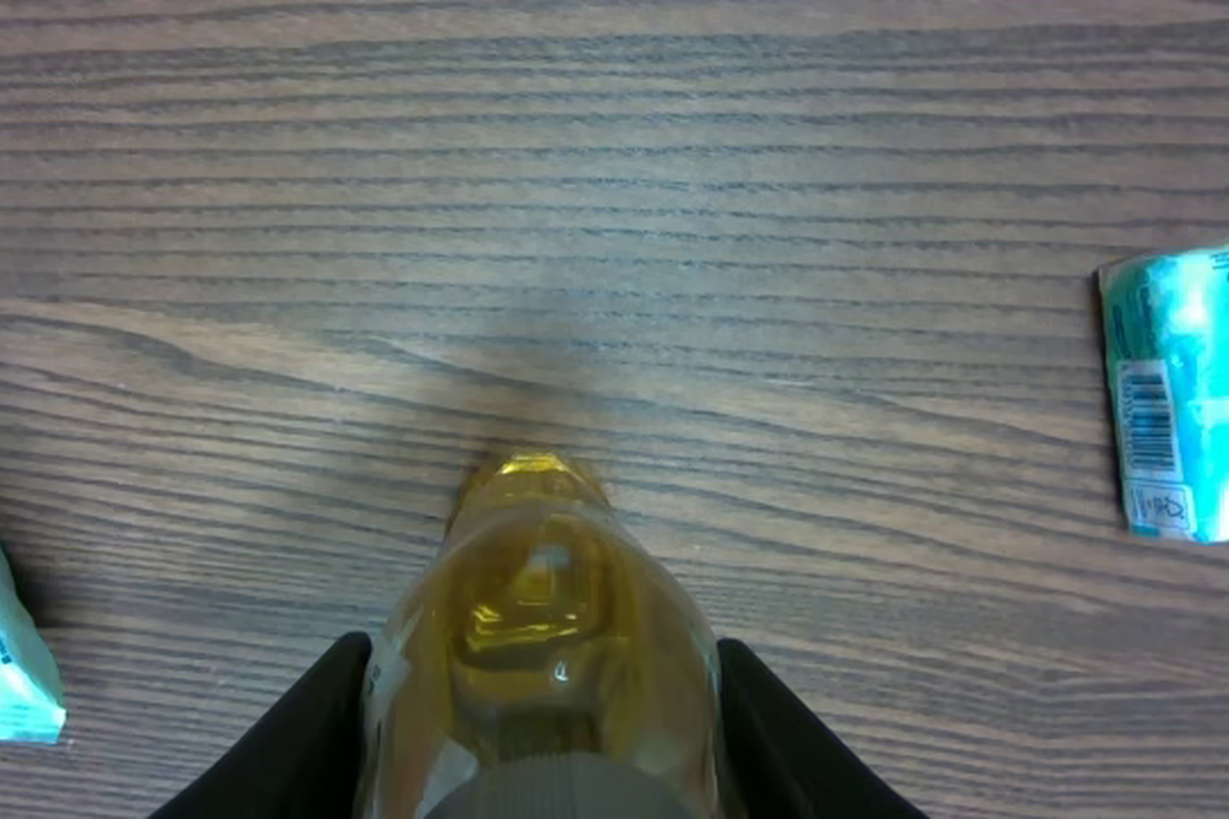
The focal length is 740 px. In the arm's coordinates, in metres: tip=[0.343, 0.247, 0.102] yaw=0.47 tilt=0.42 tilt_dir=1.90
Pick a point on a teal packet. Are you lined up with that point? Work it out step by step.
Teal packet: pixel (1198, 303)
Where the gripper would land: (538, 530)
Offset right in the picture ≈ 0.164 m
Offset up in the picture ≈ 0.060 m
Picture right, in the arm's axes = (cos(yaw), sin(yaw)) = (cos(0.47), sin(0.47)) = (0.892, 0.453)
Picture up, in the arm's axes = (-sin(yaw), cos(yaw)) = (-0.453, 0.892)
Move = offset right × picture right + offset up × picture up = 0.164 × (0.892, 0.453) + 0.060 × (-0.453, 0.892) = (0.119, 0.128) m
New position = tip + move = (0.343, 0.247) + (0.119, 0.128) = (0.462, 0.375) m
Distance to move = √(0.119² + 0.128²) = 0.175 m
Lined up (within 0.02 m)? 0.175 ≥ 0.02, so no
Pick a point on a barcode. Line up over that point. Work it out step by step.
Barcode: pixel (1148, 417)
Where the gripper would land: (538, 530)
Offset right in the picture ≈ 0.162 m
Offset up in the picture ≈ 0.031 m
Picture right, in the arm's axes = (cos(yaw), sin(yaw)) = (cos(0.47), sin(0.47)) = (0.892, 0.453)
Picture up, in the arm's axes = (-sin(yaw), cos(yaw)) = (-0.453, 0.892)
Move = offset right × picture right + offset up × picture up = 0.162 × (0.892, 0.453) + 0.031 × (-0.453, 0.892) = (0.130, 0.101) m
New position = tip + move = (0.343, 0.247) + (0.130, 0.101) = (0.473, 0.348) m
Distance to move = √(0.130² + 0.101²) = 0.165 m
Lined up to begin with (within 0.02 m)? 0.165 ≥ 0.02, so no
